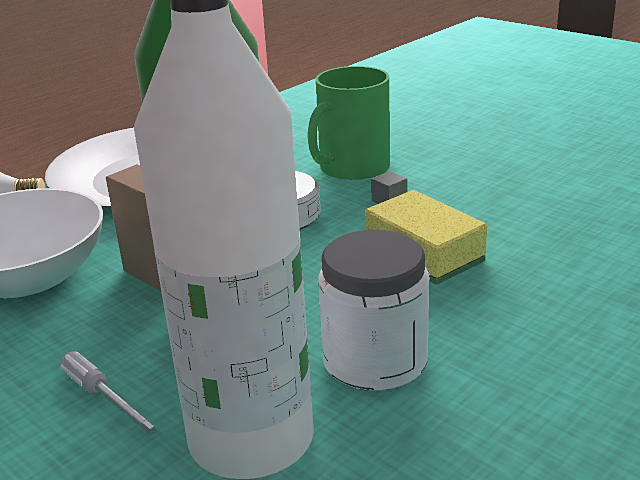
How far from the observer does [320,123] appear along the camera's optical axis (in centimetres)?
92.3

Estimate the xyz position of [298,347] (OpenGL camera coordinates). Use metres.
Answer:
(-0.013, -0.067, -0.516)

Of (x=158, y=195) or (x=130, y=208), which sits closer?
(x=158, y=195)

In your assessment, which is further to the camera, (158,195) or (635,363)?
(635,363)

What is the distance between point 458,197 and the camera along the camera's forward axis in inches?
34.56

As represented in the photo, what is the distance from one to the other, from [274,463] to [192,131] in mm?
233

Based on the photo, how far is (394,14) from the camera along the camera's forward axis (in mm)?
4222

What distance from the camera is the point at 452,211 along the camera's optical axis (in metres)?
0.766

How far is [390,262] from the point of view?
578 millimetres

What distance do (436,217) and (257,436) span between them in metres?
0.313

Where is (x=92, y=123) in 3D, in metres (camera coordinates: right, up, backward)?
(-0.842, 0.431, -3.056)

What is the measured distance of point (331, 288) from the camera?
0.582 meters

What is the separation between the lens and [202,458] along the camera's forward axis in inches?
21.40

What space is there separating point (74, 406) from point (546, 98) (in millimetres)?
778

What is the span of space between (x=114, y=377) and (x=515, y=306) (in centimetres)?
33.2

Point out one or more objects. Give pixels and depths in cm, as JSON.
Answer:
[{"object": "screwdriver", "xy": [98, 385], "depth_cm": 61.1}, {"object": "cube", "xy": [387, 187], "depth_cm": 85.0}]

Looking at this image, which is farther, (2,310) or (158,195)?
(2,310)

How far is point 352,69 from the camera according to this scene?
948 mm
